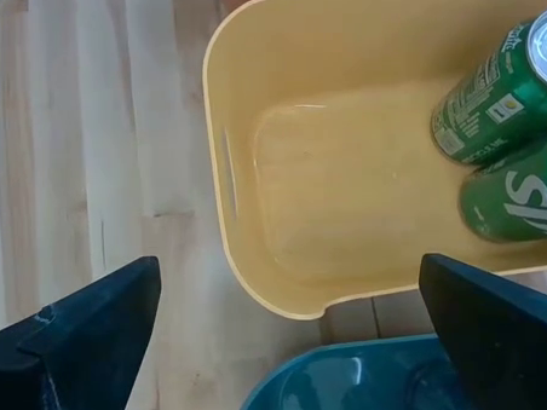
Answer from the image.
Question: Someone sees this photo directly on a screen. Which half, left or right, should they look at to find the part of the yellow plastic bin at [362, 200]?
Answer: right

Question: Seen from the wrist camera, if a straight sideways move brings the gripper against the green soda can at [537, 194], which side of the green soda can at [537, 194], right or left, stays untouched?
Answer: right

Question: If this photo were mirrored side-to-side, on which side of centre would the green soda can at [537, 194] be: right or left?
Answer: left

